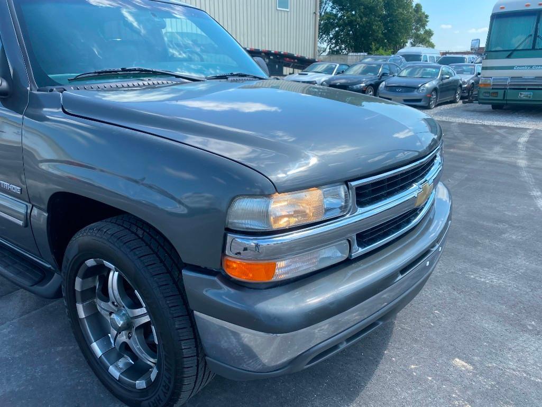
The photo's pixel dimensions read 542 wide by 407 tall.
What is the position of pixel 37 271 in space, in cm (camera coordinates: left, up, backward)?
(138, -40, -260)

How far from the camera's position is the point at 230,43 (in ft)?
11.9

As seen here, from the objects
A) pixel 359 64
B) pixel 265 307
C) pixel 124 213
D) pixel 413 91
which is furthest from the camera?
pixel 359 64

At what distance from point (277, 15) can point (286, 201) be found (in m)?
19.8

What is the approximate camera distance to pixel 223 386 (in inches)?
91.0

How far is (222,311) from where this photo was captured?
1628 mm

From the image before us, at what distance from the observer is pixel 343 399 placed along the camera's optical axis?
221cm

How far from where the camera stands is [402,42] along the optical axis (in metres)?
42.4

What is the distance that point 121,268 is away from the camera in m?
1.85

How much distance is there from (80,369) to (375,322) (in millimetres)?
1644

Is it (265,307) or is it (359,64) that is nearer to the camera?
(265,307)

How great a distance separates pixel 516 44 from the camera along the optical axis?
11953mm

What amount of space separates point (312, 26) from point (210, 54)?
20.2m

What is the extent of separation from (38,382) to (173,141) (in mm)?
1562

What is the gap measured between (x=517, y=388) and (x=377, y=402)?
0.76 meters

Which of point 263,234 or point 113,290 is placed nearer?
point 263,234

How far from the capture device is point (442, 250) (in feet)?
8.20

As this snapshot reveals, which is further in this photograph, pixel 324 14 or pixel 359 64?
pixel 324 14

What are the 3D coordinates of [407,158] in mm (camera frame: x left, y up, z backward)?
(-657, 216, -2104)

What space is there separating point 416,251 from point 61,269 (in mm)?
1811

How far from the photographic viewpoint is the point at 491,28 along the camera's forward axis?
12.2m

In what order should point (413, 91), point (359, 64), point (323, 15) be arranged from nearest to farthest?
point (413, 91) → point (359, 64) → point (323, 15)

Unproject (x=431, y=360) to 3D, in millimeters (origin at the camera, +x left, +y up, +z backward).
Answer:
(-913, -892, -2498)
